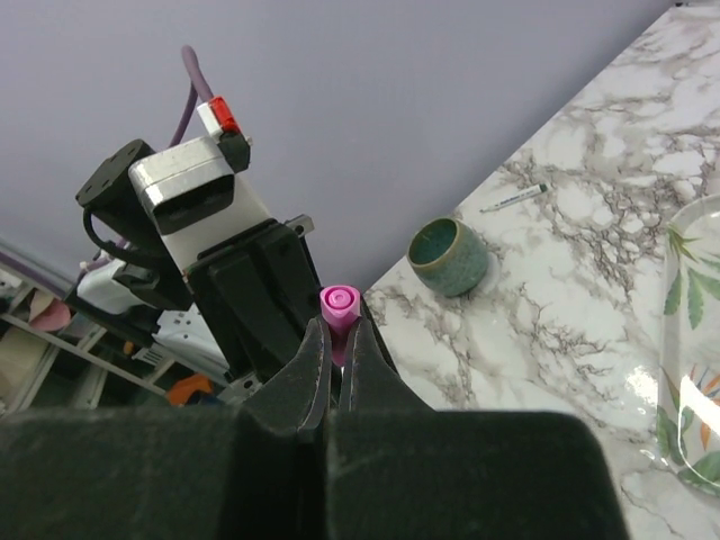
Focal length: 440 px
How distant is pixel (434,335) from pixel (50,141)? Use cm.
61.8cm
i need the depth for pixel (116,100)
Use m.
0.616m
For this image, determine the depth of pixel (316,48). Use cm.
64.8cm
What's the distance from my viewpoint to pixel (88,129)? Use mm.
626mm
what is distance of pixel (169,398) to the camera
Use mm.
2352mm
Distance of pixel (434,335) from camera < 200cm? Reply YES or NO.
YES
